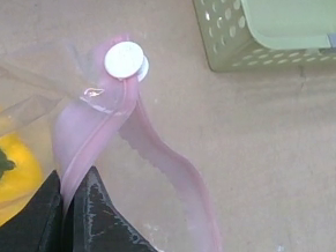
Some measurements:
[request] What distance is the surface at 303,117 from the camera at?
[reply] About 461 millimetres.
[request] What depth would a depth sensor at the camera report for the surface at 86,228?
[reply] About 95 millimetres.
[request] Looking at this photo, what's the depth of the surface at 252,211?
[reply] About 418 millimetres.
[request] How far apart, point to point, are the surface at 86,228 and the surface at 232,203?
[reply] About 327 millimetres.
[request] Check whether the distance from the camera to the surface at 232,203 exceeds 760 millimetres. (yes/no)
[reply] No.
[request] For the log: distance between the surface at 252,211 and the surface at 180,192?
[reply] About 63 millimetres.
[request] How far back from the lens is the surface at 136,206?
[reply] About 383 millimetres.
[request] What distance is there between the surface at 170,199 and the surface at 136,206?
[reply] About 28 millimetres.
